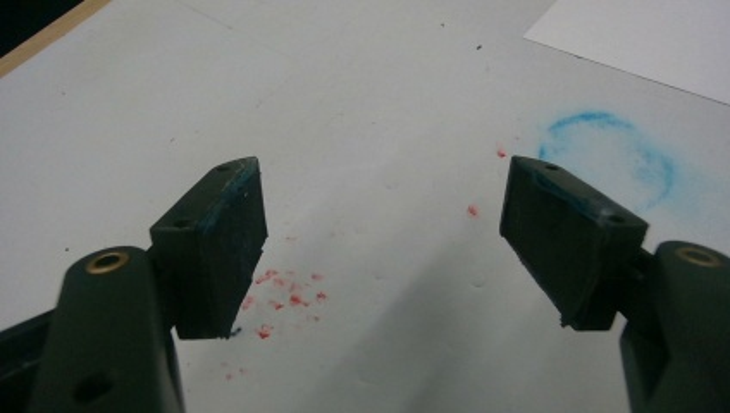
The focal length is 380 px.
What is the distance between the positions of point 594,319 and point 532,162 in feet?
0.13

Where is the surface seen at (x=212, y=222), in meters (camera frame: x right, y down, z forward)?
(-0.032, 0.003, 0.078)

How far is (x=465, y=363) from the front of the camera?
0.12 meters

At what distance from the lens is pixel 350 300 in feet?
0.47

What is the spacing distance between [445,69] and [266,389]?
0.539ft

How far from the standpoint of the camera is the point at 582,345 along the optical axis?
117mm

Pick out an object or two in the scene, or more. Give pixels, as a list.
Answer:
- blue ring stain (606, 155)

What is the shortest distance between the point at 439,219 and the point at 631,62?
112 millimetres

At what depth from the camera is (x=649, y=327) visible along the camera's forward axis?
0.07m

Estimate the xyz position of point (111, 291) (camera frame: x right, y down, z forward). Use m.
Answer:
(-0.045, 0.015, 0.066)

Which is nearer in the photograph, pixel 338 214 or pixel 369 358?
pixel 369 358

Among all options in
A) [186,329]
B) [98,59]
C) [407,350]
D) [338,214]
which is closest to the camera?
[186,329]

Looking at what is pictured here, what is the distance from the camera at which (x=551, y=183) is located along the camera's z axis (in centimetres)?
8.7

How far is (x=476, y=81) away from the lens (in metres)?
0.18

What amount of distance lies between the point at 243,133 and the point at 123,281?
0.14m

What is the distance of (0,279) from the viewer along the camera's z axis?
0.19m

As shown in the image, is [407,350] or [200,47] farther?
[200,47]

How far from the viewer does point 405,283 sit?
0.14 m
